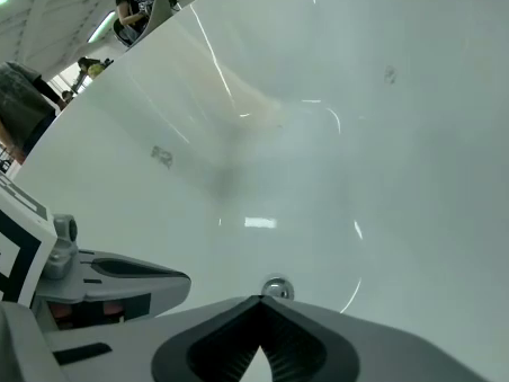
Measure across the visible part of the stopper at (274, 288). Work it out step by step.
True span ≈ 6.4 cm
Opposite edges: (261, 288), (293, 288)
Apparent span = 293 − 261 = 32 px
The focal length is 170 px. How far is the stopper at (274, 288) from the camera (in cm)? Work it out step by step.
Depth = focal length × true span / apparent span = 170 × 6.4 / 32 = 34.0 cm
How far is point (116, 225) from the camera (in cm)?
24.7
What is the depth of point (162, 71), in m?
0.379
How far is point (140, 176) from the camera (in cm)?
31.4
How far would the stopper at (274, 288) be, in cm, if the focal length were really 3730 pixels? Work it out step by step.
Depth = focal length × true span / apparent span = 3730 × 6.4 / 32 = 746.0 cm
